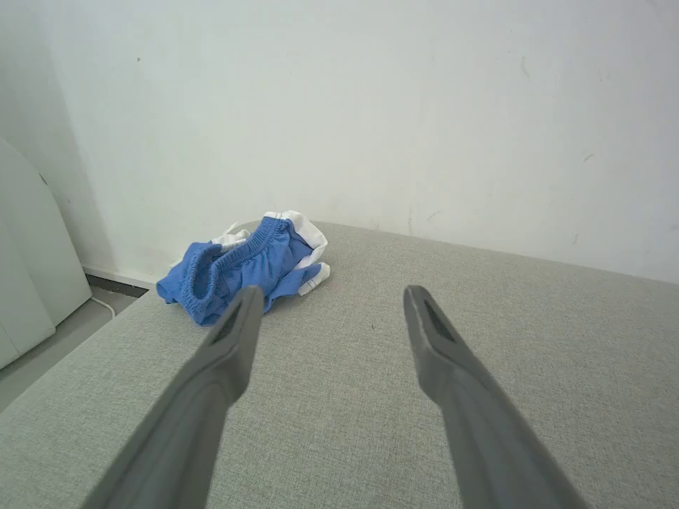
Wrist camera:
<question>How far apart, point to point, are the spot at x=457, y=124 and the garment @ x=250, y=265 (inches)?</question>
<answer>15.7 inches</answer>
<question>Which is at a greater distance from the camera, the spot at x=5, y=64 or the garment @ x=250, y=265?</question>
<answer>The spot at x=5, y=64</answer>
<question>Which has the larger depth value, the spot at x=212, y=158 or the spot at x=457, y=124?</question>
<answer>The spot at x=212, y=158</answer>
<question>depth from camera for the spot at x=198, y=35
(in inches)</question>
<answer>23.5 inches</answer>
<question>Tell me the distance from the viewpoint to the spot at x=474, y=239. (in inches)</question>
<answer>23.9 inches</answer>
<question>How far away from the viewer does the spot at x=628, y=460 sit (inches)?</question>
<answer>8.1 inches</answer>
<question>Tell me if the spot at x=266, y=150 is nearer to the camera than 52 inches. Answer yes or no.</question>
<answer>Yes</answer>
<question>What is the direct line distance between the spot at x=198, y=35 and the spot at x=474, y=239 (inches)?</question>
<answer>23.2 inches</answer>
